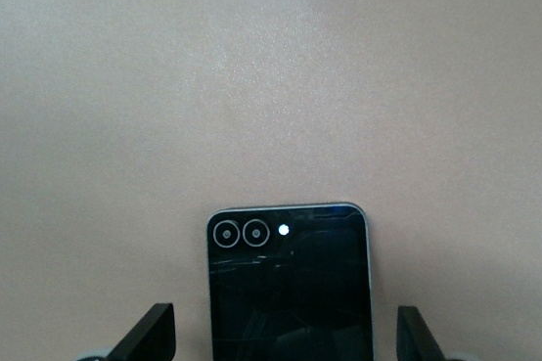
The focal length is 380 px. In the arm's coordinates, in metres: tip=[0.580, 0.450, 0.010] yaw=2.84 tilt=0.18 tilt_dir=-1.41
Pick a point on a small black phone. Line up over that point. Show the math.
Small black phone: at (289, 273)
Going straight down, the gripper lands at: (290, 313)
Error right in the picture ≈ 0.000 m
Error up in the picture ≈ 0.018 m
Picture right, in the arm's axes = (cos(yaw), sin(yaw)) = (cos(2.84), sin(2.84)) = (-0.955, 0.297)
Picture up, in the arm's axes = (-sin(yaw), cos(yaw)) = (-0.297, -0.955)
Move = error right × picture right + error up × picture up = 0.000 × (-0.955, 0.297) + 0.018 × (-0.297, -0.955) = (-0.005, -0.017) m
New position = tip + move = (0.580, 0.450) + (-0.005, -0.017) = (0.575, 0.433) m
Length of the move = √((-0.005)² + (-0.017)²) = 0.018 m
Lined up to begin with (within 0.02 m)? 0.018 < 0.02, so yes
